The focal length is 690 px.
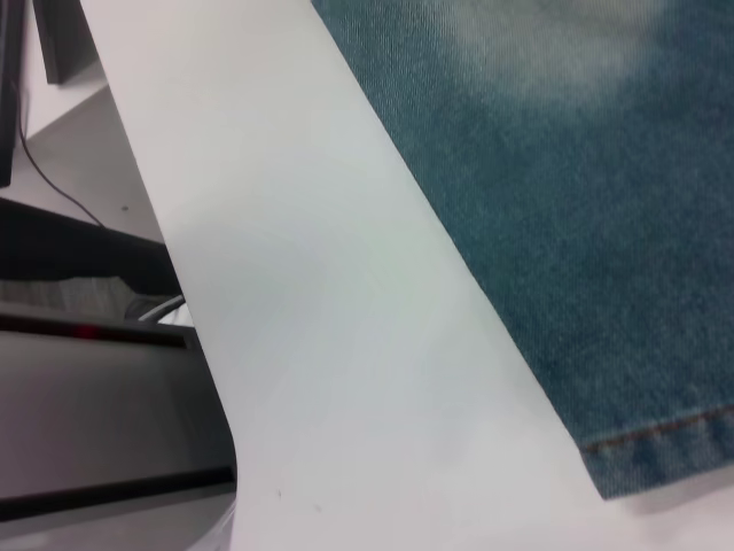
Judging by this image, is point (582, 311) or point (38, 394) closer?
point (582, 311)

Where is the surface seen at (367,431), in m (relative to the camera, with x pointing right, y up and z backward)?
(-0.002, -0.056, -0.252)

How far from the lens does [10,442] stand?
0.449m

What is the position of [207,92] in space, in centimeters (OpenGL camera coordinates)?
(-7.5, 8.3, -31.2)

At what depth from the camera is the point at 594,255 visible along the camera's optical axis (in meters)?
0.225

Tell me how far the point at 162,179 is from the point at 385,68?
0.116 meters

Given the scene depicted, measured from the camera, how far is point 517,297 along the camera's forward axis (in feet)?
0.766

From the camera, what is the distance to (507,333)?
23.4 centimetres

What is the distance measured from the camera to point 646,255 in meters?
0.218

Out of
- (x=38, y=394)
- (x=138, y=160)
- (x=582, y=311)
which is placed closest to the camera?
(x=582, y=311)

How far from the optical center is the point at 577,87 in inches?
9.31

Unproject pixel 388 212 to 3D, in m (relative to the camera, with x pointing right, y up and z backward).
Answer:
(0.005, 0.024, -0.262)

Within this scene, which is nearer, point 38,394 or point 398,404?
point 398,404

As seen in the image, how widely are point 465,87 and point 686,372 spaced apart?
0.123 meters

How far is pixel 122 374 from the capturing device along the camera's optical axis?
565 millimetres

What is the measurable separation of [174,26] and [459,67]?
149 millimetres

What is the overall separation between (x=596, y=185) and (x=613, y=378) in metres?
0.063

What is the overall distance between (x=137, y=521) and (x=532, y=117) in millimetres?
425

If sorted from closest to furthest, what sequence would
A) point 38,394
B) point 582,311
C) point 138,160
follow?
point 582,311
point 138,160
point 38,394

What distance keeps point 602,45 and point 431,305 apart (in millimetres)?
105

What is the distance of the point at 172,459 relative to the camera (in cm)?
55.5

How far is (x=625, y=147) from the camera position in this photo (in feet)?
0.743

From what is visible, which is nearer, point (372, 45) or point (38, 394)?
point (372, 45)
